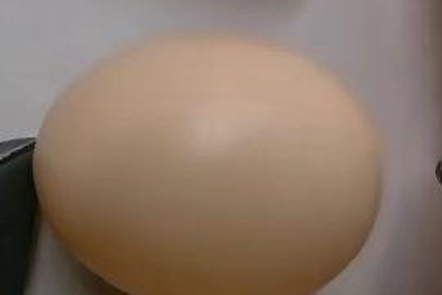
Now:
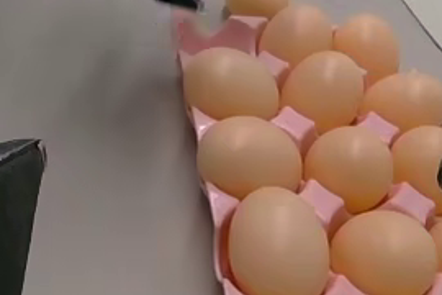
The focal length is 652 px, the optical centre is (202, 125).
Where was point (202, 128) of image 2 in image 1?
out of view
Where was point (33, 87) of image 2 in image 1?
out of view
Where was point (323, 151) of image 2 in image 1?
out of view
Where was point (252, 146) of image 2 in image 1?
out of view
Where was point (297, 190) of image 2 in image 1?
out of view
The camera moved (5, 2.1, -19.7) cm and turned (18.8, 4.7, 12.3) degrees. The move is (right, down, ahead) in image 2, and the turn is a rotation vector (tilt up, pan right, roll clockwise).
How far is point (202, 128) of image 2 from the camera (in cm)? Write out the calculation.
Same point in image 1: out of view, so can't triangulate
Estimated depth ≈ 29.2 cm
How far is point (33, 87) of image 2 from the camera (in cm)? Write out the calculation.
Same point in image 1: out of view, so can't triangulate
Estimated depth ≈ 33.2 cm
